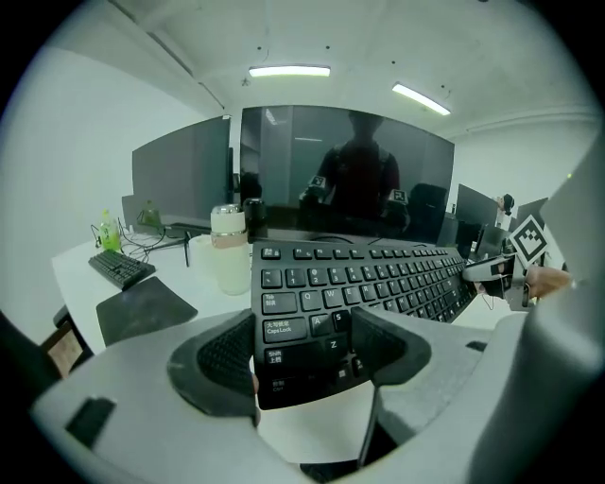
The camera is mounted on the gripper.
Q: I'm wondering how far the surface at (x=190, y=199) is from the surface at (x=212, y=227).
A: I get 247 mm.
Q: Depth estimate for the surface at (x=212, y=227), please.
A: That's 267 mm.
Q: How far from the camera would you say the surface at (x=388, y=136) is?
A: Its depth is about 280 mm.
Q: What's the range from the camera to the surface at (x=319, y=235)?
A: It's 390 mm away.
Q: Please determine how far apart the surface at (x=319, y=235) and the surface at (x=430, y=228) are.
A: They're about 352 mm apart.
